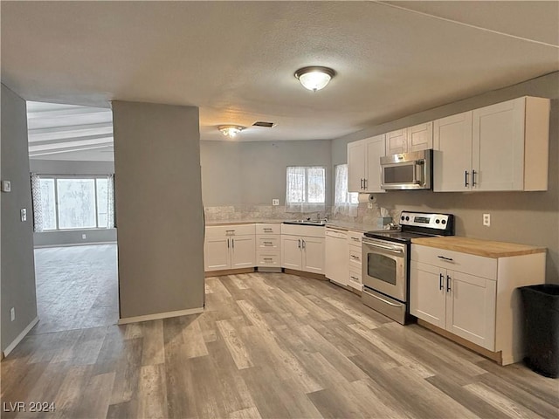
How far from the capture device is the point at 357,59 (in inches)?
91.6

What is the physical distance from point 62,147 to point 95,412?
256 inches

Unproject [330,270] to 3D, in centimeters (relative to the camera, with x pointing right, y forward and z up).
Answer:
(76, 478, -91)

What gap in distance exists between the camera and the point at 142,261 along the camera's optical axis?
350cm

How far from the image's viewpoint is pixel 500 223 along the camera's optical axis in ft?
9.89

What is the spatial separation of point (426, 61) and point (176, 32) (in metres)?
1.77

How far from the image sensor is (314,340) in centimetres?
299

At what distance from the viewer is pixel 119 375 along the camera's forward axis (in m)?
2.42

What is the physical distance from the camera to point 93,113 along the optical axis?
436 centimetres

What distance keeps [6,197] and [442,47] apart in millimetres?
3682

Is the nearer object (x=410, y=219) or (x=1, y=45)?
(x=1, y=45)

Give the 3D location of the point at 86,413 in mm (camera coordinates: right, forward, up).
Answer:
(-1200, 1997, -1271)

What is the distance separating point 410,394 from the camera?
2.16 m

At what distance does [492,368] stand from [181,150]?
11.6 feet

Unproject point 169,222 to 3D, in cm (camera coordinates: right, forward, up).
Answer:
(-124, 359, -14)

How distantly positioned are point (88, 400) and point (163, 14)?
244 cm

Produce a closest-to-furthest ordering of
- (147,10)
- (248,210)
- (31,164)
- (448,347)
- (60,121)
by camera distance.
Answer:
(147,10) < (448,347) < (60,121) < (248,210) < (31,164)

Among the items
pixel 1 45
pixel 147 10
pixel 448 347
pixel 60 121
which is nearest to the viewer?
pixel 147 10

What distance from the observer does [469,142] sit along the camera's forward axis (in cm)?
302

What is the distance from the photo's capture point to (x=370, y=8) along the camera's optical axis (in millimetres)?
1672

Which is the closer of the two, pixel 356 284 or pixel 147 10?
pixel 147 10

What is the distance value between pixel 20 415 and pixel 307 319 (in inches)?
95.1

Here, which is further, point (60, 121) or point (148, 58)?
point (60, 121)
